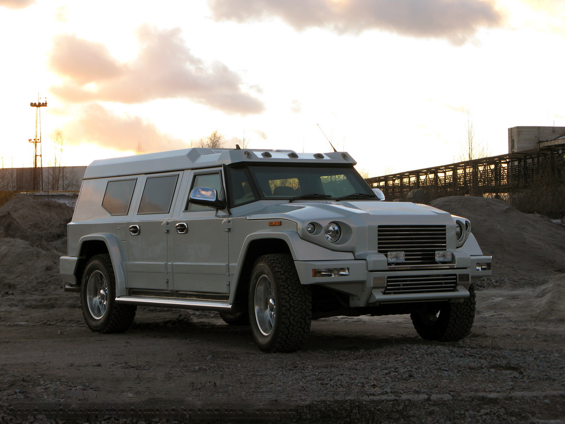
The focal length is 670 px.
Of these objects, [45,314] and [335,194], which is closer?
[335,194]

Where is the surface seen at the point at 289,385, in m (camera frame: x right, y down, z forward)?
(0.06, 1.31, 5.03)

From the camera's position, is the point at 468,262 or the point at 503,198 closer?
the point at 468,262

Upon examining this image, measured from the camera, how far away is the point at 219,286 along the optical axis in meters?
7.28

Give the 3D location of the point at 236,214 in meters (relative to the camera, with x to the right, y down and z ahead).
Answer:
(-0.49, 0.03, 7.16)

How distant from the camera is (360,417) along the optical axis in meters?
4.36

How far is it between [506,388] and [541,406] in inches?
13.9

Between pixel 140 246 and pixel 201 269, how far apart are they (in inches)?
50.1

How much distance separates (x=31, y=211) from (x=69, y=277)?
16829 mm

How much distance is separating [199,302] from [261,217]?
4.61 feet

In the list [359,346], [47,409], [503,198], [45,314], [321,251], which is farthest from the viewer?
[503,198]

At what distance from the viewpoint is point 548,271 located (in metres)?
17.8

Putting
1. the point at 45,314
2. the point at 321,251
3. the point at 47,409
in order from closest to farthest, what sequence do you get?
the point at 47,409 < the point at 321,251 < the point at 45,314

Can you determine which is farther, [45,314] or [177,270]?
[45,314]

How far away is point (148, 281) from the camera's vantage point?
325 inches

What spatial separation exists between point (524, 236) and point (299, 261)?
1516cm

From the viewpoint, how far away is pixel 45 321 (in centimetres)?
1050

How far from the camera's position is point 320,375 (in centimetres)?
531

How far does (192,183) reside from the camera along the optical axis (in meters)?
7.93

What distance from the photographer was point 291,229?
630 cm

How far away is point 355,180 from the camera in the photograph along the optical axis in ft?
26.5

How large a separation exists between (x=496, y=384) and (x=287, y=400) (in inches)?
61.2

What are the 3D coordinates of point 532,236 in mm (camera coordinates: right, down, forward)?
(7609, 758, 20203)
